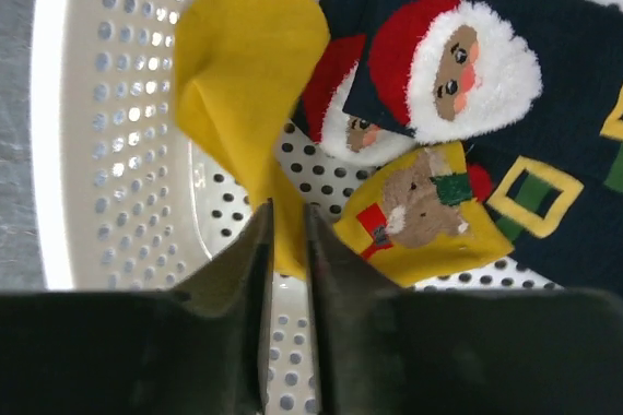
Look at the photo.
How far must the end effector move forward until its tips are level with the basket at column 138, row 206? I need it in cm. No need to be exact.
3
sideways move needed to align with the basket at column 138, row 206? I need it in cm. No need to be exact.
left by 7
